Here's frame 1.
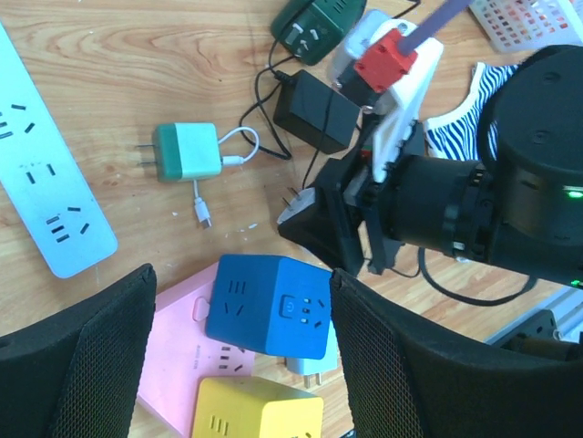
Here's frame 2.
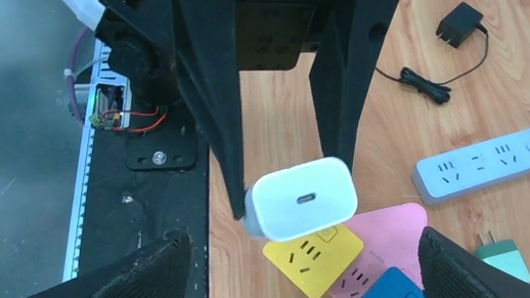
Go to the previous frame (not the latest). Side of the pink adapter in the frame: left.
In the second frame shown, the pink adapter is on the right.
